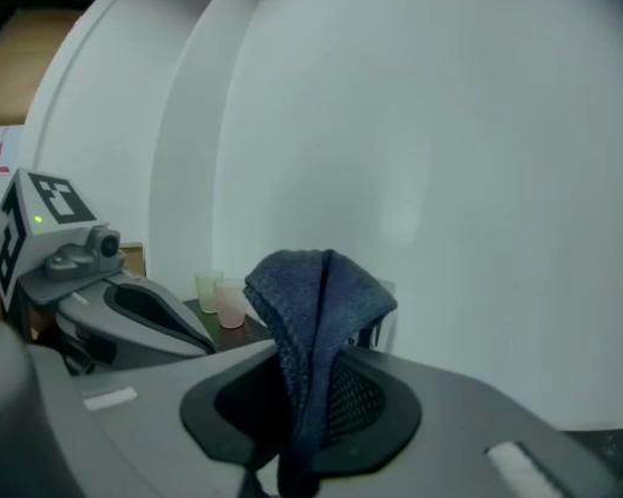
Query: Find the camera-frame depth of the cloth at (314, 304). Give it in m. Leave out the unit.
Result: 0.084
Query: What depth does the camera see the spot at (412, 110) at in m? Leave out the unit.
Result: 0.197
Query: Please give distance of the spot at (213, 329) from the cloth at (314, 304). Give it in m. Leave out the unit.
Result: 0.364
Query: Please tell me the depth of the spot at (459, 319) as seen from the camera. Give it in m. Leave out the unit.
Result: 0.176
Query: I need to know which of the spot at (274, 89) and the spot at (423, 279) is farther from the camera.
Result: spot at (274, 89)
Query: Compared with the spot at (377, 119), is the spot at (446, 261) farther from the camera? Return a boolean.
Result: False
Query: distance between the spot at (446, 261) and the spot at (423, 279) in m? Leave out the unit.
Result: 0.035
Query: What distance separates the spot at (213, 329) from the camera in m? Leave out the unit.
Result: 0.340
